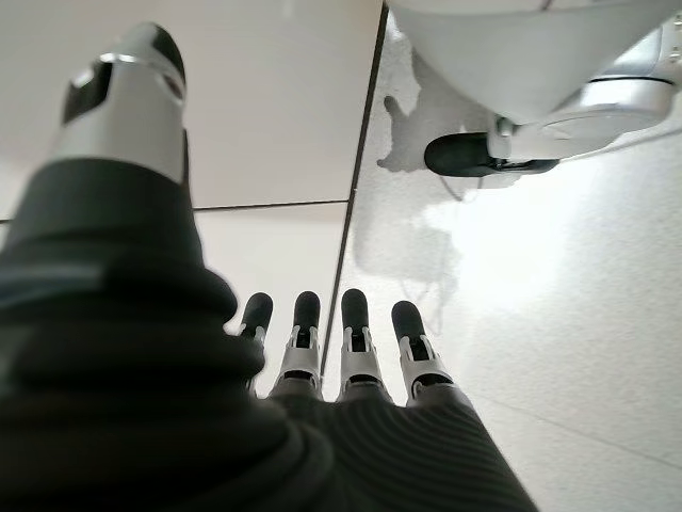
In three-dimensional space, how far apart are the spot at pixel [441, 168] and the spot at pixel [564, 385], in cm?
40.3
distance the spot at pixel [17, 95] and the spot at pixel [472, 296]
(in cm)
61.5
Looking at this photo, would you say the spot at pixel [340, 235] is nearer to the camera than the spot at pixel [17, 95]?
nope
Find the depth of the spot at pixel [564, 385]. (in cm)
55.3
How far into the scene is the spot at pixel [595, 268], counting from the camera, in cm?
51.8
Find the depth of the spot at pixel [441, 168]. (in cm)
55.2
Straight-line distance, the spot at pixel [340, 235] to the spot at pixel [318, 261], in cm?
8.6
